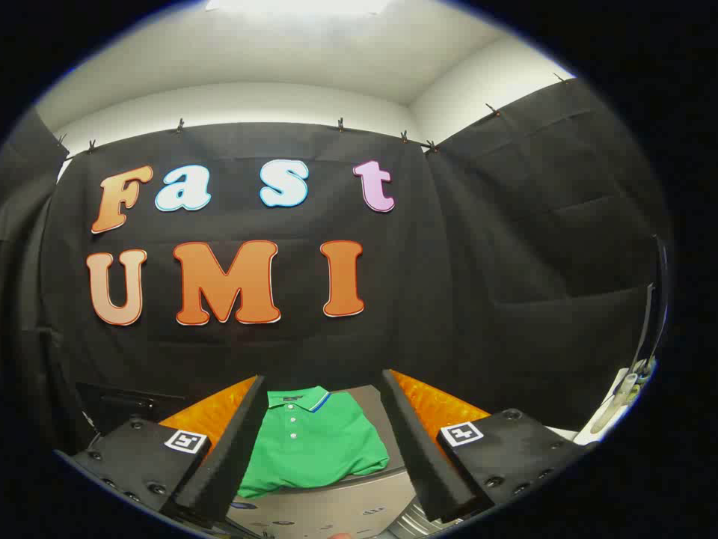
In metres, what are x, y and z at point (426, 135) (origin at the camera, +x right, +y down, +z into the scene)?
(0.715, -1.492, 1.994)

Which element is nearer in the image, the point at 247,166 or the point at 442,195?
the point at 247,166

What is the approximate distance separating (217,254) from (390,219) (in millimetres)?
717

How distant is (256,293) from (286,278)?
124mm

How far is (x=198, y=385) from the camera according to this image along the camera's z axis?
0.656 metres

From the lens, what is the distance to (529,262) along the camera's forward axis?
736 mm

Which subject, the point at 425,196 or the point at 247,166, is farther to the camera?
the point at 425,196

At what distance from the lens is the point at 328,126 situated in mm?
1078

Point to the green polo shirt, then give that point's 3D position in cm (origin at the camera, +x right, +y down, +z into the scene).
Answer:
[315, 445], at (-4.9, 28.0, 25.2)

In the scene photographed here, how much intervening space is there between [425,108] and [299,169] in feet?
6.508

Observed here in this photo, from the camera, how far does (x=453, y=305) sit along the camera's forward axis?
104.0cm

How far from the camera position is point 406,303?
988 millimetres

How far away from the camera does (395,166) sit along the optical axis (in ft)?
3.689

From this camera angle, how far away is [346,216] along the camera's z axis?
967 millimetres

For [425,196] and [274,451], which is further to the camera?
[425,196]

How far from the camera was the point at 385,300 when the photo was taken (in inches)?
38.00

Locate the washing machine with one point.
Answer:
(322, 509)

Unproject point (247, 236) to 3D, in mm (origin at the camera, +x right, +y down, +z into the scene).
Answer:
(-394, -142, 809)

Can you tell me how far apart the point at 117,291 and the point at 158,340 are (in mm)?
284
